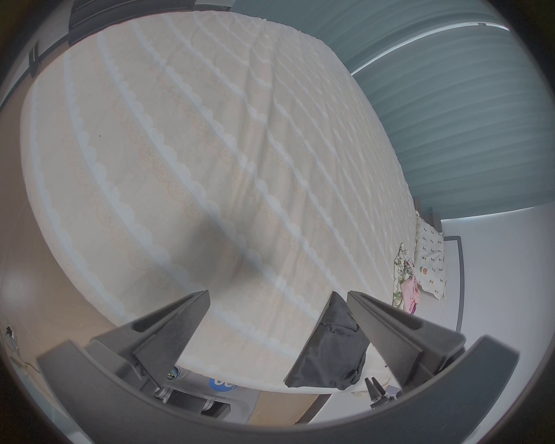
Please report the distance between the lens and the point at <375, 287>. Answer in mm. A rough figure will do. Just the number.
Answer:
402
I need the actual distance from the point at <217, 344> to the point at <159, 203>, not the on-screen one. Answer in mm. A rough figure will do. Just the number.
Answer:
177
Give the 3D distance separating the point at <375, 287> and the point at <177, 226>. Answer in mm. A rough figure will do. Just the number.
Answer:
531
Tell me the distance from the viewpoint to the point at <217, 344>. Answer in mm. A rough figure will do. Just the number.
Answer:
144
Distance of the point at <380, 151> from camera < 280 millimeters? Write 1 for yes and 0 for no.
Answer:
0
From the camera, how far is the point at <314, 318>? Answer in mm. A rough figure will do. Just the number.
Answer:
240
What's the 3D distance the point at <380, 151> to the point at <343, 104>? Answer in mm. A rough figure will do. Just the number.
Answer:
332
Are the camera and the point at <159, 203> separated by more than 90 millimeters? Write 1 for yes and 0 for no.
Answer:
1
